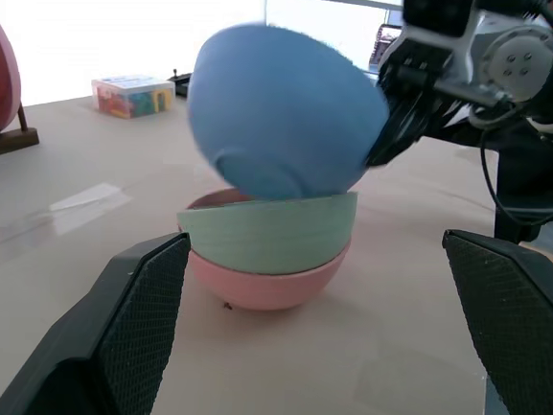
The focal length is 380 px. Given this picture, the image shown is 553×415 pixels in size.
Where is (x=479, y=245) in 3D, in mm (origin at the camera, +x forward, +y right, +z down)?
(84, 46, 9)

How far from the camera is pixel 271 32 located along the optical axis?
204 millimetres

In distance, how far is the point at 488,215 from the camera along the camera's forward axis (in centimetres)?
45.6

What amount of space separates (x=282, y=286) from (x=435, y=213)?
0.283m

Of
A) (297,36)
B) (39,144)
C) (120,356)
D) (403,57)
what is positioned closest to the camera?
(120,356)

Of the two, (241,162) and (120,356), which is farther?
(241,162)

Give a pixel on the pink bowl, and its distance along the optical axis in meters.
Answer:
(265, 283), 0.235 meters

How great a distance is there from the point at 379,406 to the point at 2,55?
0.573m

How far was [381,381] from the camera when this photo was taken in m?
0.235

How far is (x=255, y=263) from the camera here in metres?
0.230

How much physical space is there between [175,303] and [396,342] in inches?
8.53

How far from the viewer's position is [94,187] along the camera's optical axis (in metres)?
0.438

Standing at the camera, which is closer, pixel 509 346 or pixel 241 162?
pixel 509 346

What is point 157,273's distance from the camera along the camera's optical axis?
0.259ft

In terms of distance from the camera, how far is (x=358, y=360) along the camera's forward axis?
0.811 ft

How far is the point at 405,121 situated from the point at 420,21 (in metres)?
0.074

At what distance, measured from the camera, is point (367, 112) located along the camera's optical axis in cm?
21.9

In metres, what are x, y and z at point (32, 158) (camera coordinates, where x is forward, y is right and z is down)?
(0.496, -0.318, -0.064)
